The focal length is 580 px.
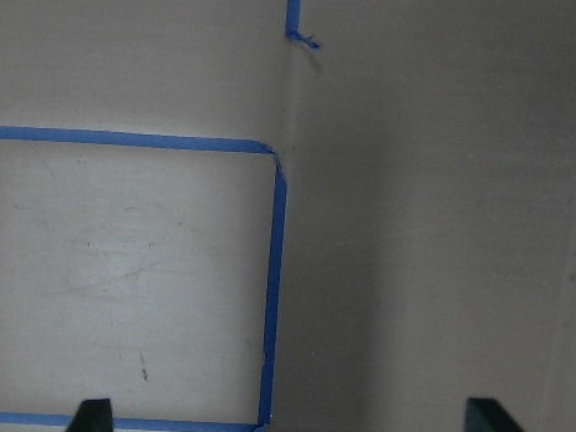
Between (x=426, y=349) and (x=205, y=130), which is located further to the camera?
(x=426, y=349)

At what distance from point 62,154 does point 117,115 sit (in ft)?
0.17

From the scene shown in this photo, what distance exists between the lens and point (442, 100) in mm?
453

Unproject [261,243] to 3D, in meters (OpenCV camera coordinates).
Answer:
(-0.021, 0.022, 0.463)

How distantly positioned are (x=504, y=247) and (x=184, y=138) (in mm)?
270

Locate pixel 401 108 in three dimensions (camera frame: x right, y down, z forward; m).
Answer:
(0.087, -0.083, 0.452)

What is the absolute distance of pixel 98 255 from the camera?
455 millimetres

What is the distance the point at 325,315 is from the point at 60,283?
217mm

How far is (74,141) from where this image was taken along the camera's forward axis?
1.434ft

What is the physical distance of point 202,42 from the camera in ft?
1.41

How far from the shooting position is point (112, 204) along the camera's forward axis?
1.471 feet

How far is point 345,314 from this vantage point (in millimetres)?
479

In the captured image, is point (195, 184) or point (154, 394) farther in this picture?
point (154, 394)

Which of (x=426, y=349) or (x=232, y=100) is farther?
(x=426, y=349)

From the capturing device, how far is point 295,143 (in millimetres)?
450

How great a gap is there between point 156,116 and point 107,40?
0.07m

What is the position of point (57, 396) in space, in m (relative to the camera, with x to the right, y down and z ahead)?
(-0.192, 0.151, 0.474)

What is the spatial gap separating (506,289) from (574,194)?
0.09m

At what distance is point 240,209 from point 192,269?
6.3 cm

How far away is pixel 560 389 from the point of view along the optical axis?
1.660ft

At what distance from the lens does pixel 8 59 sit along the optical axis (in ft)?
1.38
